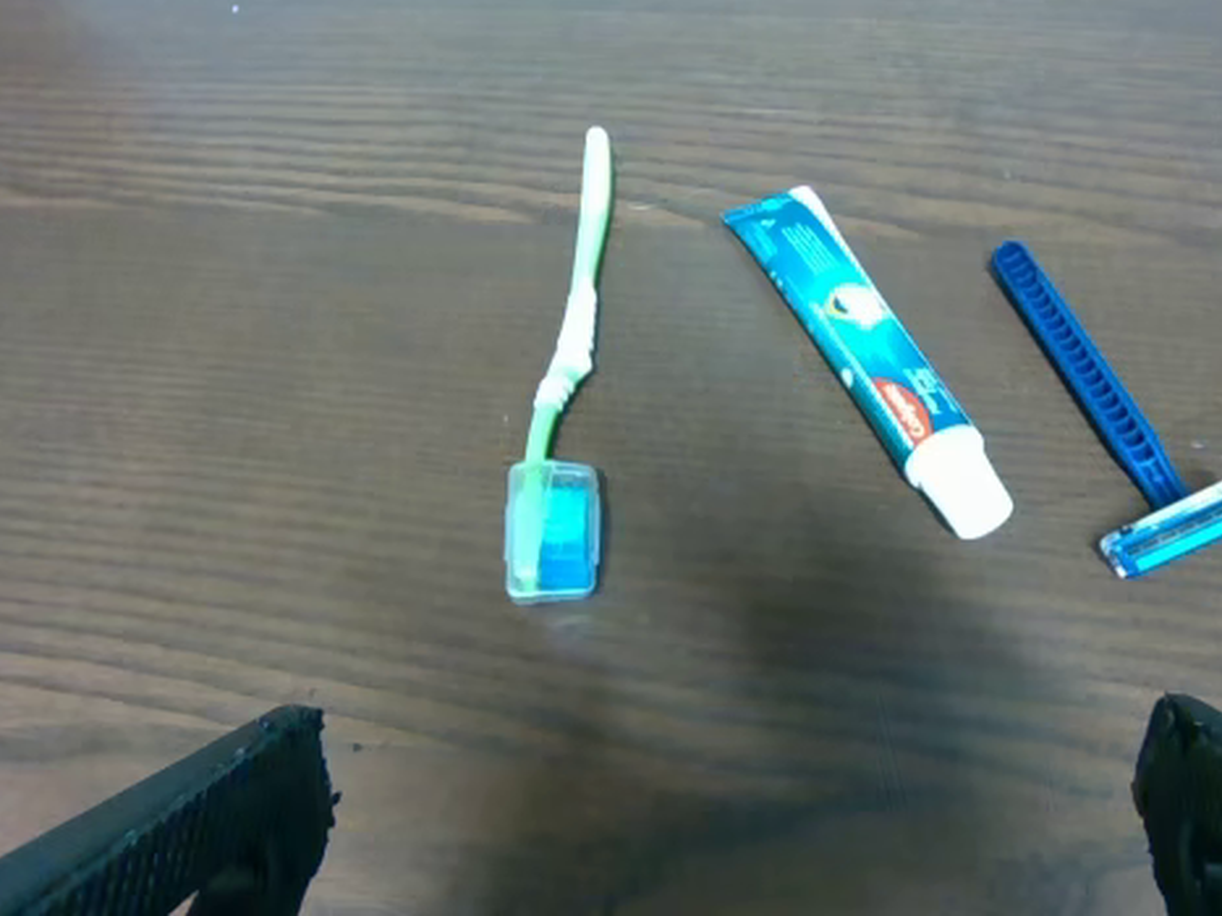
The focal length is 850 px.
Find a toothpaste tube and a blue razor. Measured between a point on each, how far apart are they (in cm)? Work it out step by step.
Toothpaste tube: at (927, 433), depth ≈ 22.1 cm
Blue razor: at (1199, 519), depth ≈ 21.4 cm
Gap across the image ≈ 7.1 cm
Depth gap = 22.1 − 21.4 = 0.7 cm
Straight-line distance = √(gap across the image² + depth gap²) = √(7.1² + 0.7²) = 7.1 cm
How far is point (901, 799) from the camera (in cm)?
18.9
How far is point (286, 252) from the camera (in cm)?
29.5
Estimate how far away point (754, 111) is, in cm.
33.4
